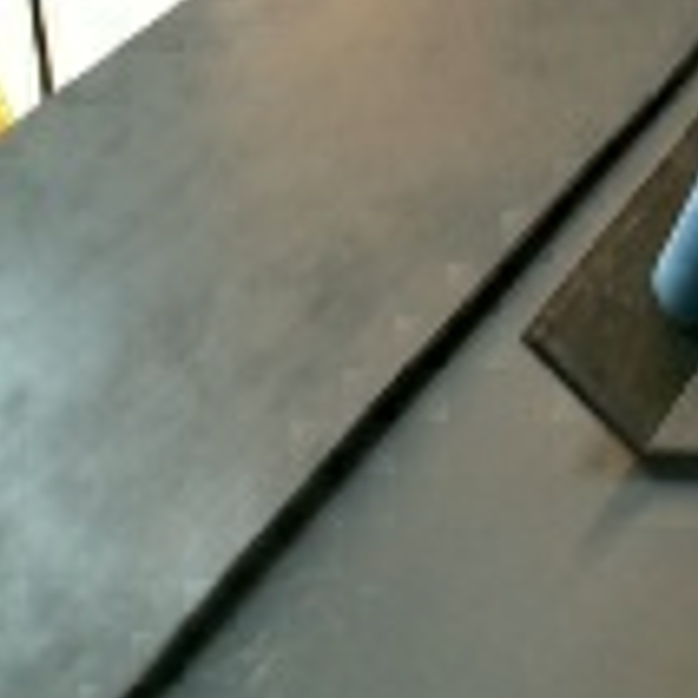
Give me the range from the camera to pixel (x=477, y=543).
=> Maybe 29.5 centimeters.
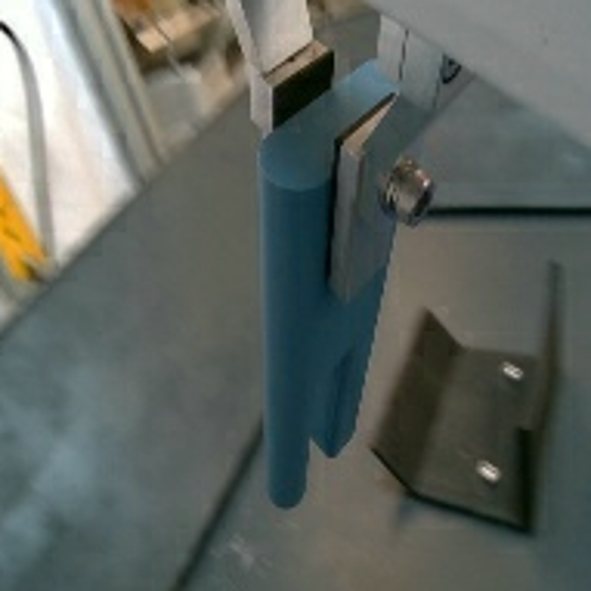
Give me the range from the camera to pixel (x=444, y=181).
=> Maybe 56.7 centimeters.
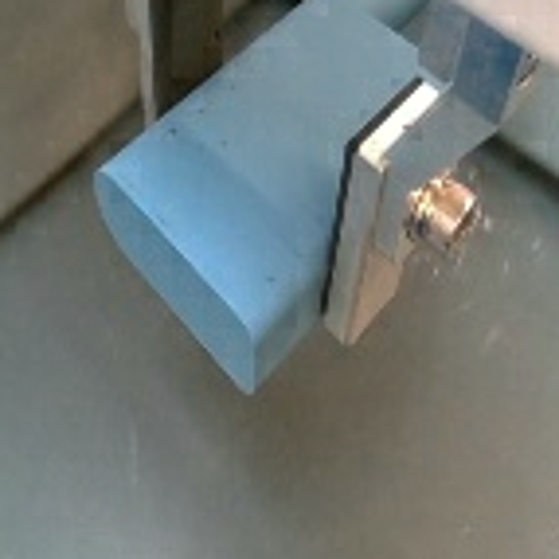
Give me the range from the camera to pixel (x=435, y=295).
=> Maybe 24.2 centimeters.
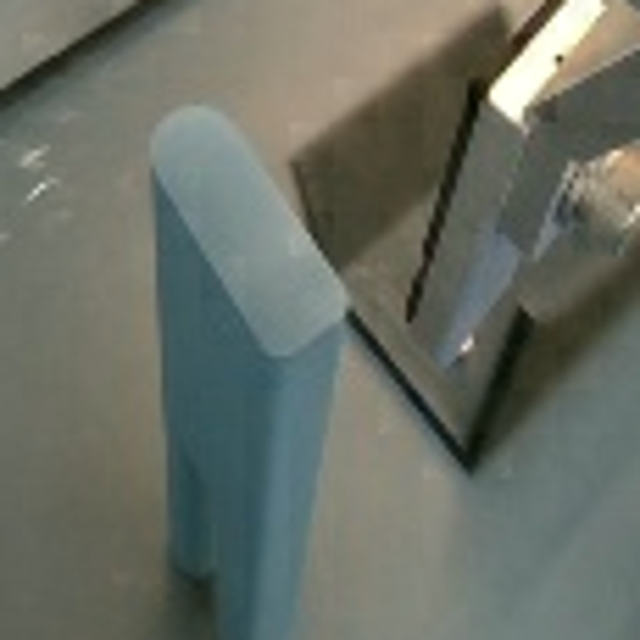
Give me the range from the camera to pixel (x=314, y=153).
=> Maybe 34.2 centimeters.
